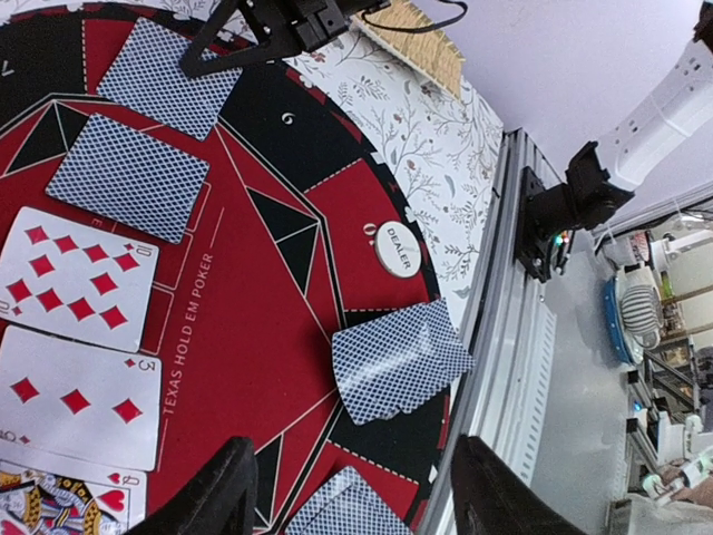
Measured only along the gripper's pointing direction, how far away from the fingertips is the playing card near <75, 281>? Use inches. 2.8 inches along the approach axis.
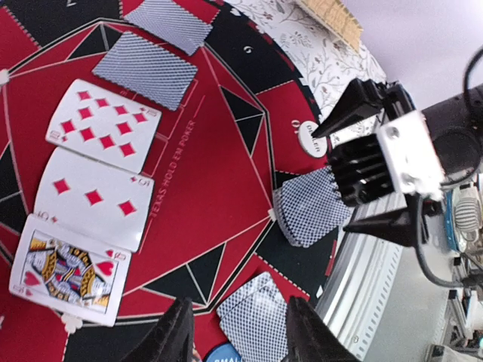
Measured only along the gripper's pointing direction, how far away from the fingertips is the playing card near <98, 124>? Use inches. 4.6 inches along the approach axis.
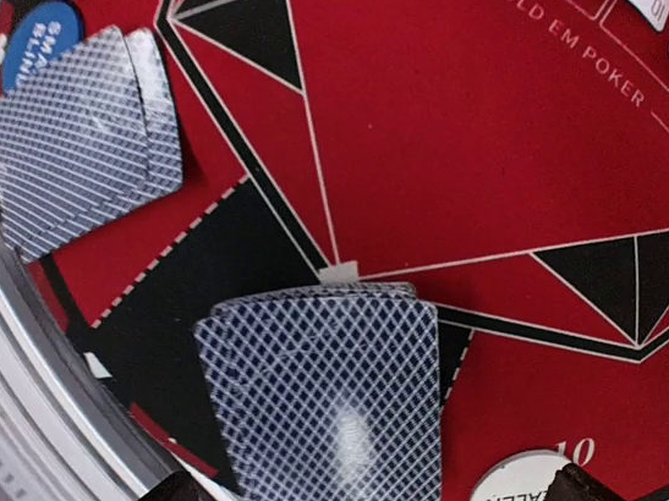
Measured only along the gripper's pointing direction, how far away from the fingertips is the round poker board near <509, 153>? Use inches. 2.4 inches along the approach axis.
